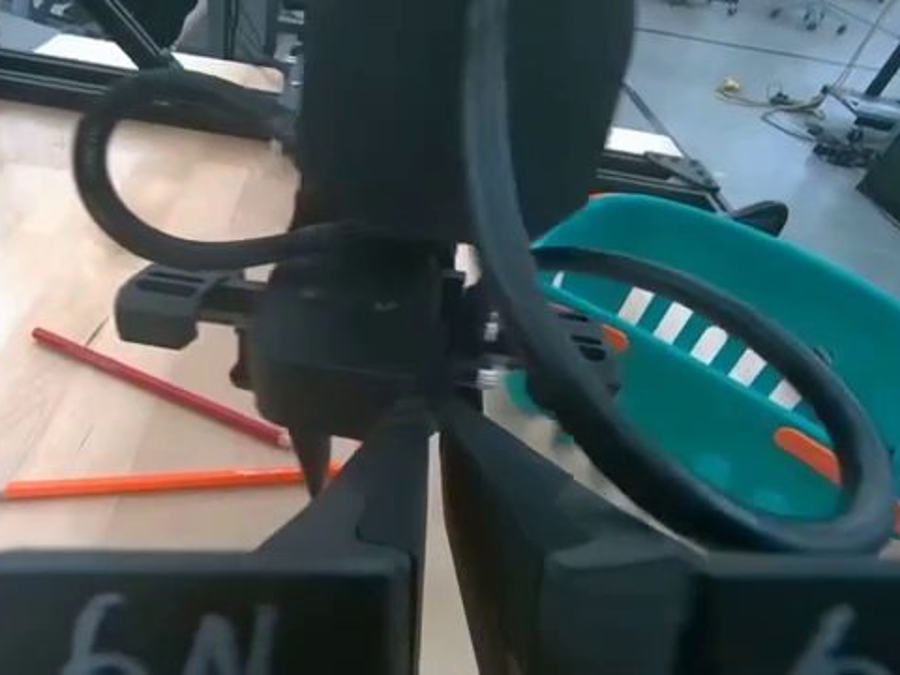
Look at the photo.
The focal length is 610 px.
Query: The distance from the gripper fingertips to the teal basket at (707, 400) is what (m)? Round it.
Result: 0.21 meters
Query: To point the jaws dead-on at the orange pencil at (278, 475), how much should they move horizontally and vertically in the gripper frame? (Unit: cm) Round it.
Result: left 5 centimeters, down 12 centimeters
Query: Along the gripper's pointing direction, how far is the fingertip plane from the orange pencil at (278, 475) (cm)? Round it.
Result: 17 centimeters
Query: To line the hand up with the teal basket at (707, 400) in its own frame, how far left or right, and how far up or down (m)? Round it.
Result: right 0.14 meters, down 0.06 meters
